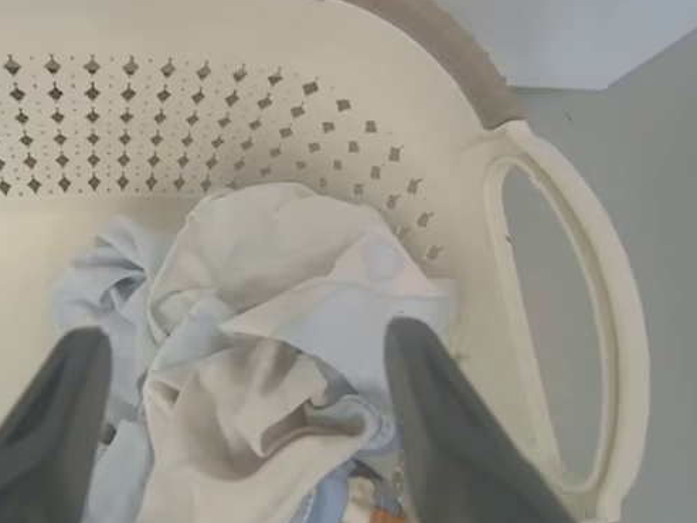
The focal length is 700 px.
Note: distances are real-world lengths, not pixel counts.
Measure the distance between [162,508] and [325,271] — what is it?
0.269 ft

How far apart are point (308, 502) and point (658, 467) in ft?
0.764

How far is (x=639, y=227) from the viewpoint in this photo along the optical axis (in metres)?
0.382

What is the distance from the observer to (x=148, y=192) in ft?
0.875

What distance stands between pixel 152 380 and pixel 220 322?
26 mm

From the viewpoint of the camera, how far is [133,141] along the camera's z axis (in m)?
0.237

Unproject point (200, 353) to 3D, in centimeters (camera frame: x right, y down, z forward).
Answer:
(-4.4, 2.7, 20.2)

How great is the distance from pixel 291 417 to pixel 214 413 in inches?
0.86

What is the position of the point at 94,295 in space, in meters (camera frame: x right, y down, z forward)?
(-0.088, 0.012, 0.232)

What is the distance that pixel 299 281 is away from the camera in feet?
0.695

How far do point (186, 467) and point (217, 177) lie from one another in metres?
0.118

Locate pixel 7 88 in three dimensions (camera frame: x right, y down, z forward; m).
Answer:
(-0.104, -0.053, 0.198)

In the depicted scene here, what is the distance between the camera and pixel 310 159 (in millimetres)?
247

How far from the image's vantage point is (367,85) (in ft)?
0.708

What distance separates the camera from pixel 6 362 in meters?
0.258

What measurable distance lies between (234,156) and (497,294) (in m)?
0.107

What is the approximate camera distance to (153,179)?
0.260 metres

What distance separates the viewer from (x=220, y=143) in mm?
245
